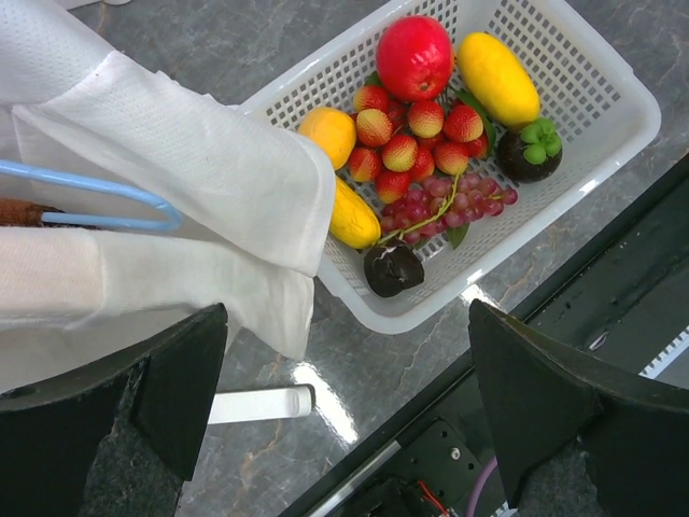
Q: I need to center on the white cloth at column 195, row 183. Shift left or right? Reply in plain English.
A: Should be left.
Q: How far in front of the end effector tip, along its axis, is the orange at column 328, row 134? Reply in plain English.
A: 286 millimetres from the fingertips.
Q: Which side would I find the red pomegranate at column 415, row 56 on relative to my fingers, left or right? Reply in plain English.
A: Right.
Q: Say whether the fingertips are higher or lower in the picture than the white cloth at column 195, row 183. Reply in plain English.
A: In the picture, the fingertips appear lower than the white cloth at column 195, row 183.
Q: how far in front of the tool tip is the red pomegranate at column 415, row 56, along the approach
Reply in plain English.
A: Something like 324 millimetres.
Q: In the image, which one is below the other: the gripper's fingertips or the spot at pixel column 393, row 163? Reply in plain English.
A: The gripper's fingertips appear below the spot at pixel column 393, row 163 in the image.
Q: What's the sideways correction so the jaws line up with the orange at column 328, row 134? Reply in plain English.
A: 19 millimetres left or so.
